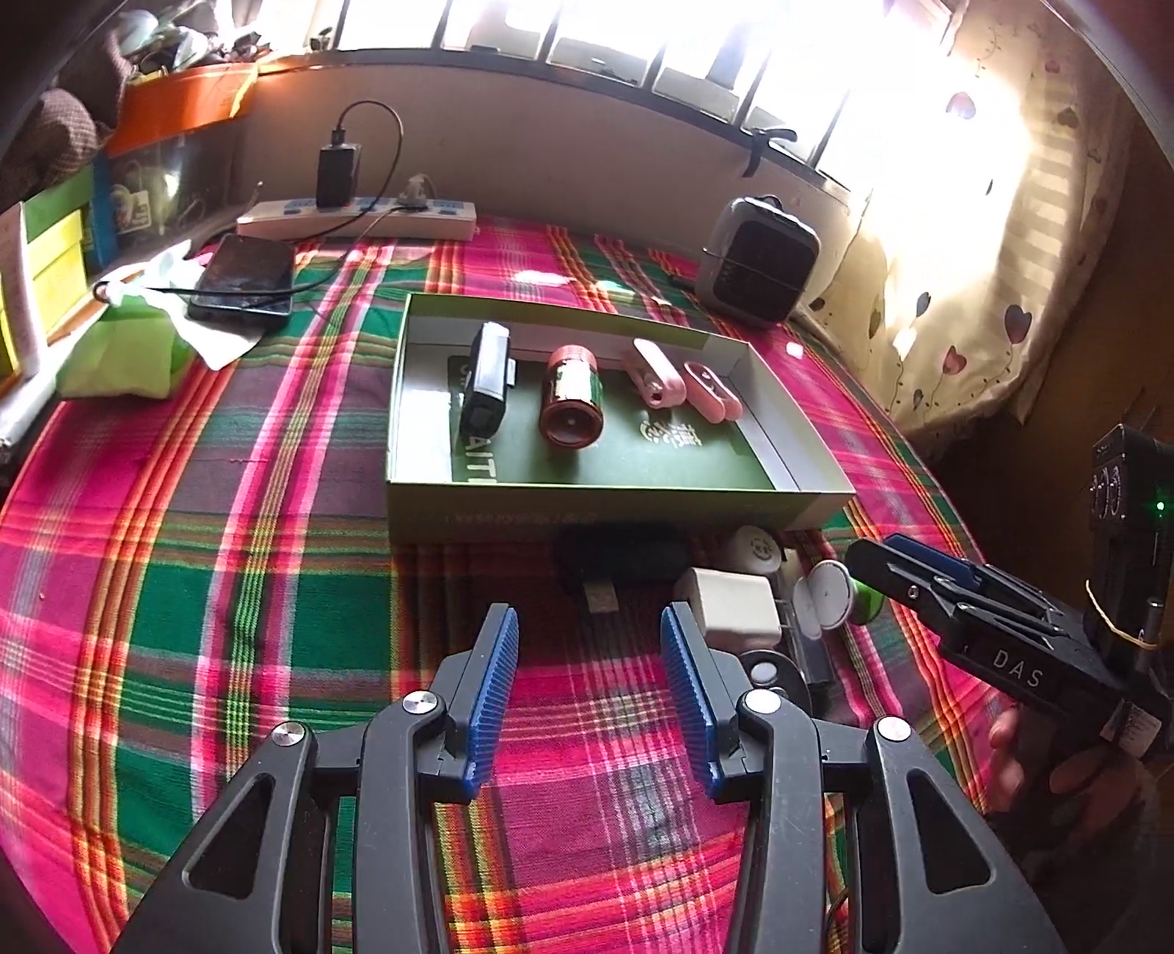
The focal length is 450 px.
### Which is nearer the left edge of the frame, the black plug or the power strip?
the power strip

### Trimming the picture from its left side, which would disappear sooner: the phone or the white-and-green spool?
the phone

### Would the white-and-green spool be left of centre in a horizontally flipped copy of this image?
yes

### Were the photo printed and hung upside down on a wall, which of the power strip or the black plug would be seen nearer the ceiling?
the black plug

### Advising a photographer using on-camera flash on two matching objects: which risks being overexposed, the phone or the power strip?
the phone

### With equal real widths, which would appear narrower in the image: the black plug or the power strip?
the power strip

